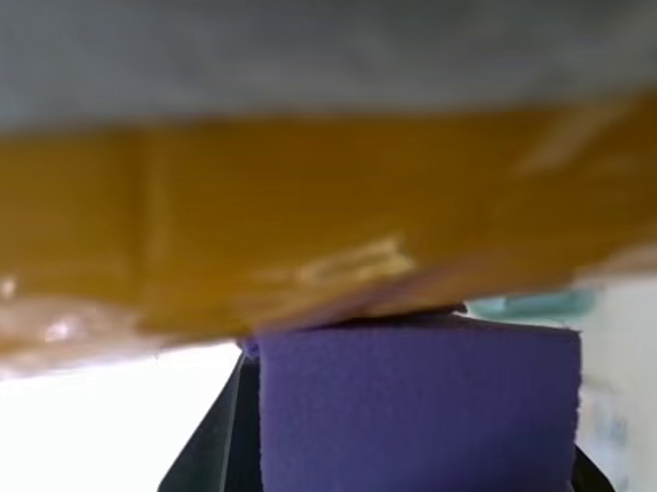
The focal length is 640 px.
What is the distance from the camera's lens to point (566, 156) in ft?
0.168

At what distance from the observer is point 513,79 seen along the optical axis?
47 mm

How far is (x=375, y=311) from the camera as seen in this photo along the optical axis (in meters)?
0.060

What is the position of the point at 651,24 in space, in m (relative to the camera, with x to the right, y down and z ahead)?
(0.022, -0.015, 0.046)

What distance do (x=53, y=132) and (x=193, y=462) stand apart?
0.041 meters

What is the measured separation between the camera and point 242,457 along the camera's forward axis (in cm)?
6.8

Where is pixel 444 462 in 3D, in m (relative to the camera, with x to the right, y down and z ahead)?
(0.011, 0.021, 0.060)

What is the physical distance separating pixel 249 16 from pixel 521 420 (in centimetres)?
4.3

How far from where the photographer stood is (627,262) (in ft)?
0.220

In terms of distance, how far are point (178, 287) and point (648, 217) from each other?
1.73 inches

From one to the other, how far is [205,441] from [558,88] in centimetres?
5.1

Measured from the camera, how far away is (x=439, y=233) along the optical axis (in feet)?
0.180

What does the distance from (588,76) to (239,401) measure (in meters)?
0.050

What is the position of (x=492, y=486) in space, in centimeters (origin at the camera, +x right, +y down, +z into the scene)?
(1.6, 2.3, 6.0)

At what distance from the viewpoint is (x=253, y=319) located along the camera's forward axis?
0.059 m

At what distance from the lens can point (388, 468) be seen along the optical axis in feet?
0.195

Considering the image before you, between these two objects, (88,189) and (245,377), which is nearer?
(88,189)

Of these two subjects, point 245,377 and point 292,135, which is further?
point 245,377

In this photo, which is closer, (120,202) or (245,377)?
(120,202)

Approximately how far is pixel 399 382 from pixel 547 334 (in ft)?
0.048

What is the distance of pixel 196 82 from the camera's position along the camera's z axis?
0.146 ft
